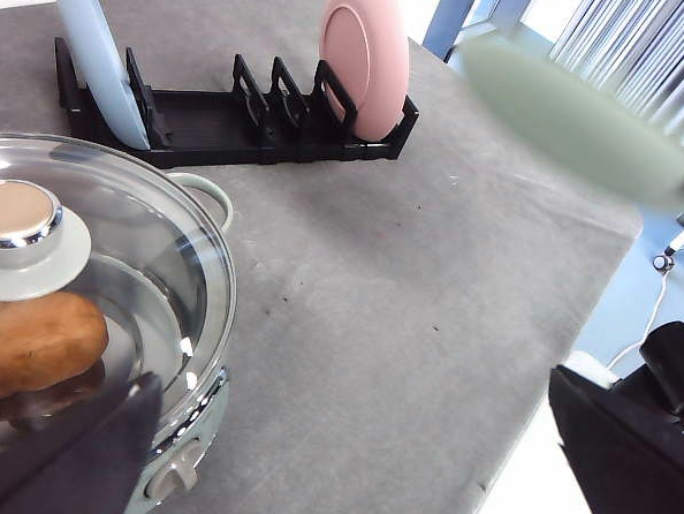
Give me the range from the camera to the spot at (x=305, y=249). Report lengths in cm.
Answer: 57.6
What distance separates the spot at (x=320, y=347) from the camera in cm?
Answer: 50.0
Distance of the spot at (x=348, y=274) from camera < 130 cm? Return a boolean.
Answer: True
